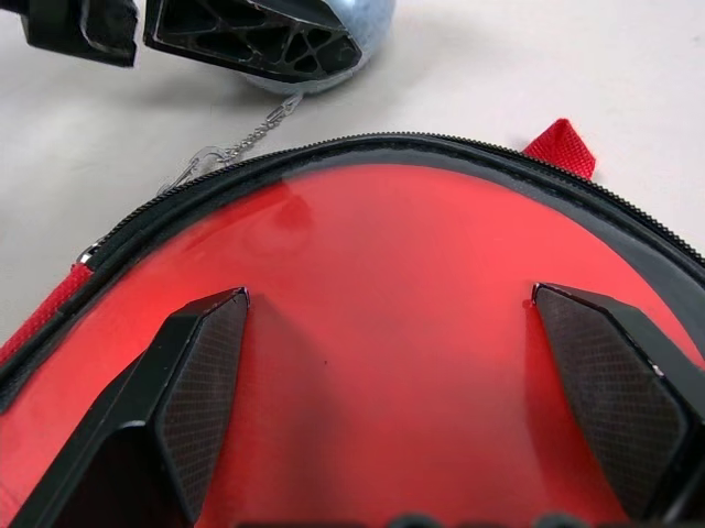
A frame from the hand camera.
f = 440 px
Find the depth of the surface at [681, 388]. Answer in inches. 2.3 inches
Would you say the clasp near [202, 157] sits under 8 inches away from the camera? Write 1 for yes and 0 for no. 1
How far off is the surface at [160, 285] from whoever took this picture in inches? 4.2 inches
farther from camera: the surface at [96, 284] or the surface at [98, 413]? the surface at [96, 284]
Quick one: the surface at [315, 440] or the surface at [307, 149], which is farther out from the camera? the surface at [307, 149]
Checking: how far is the table tennis paddle near [419, 319] from my camera right now in inches? 4.0 inches
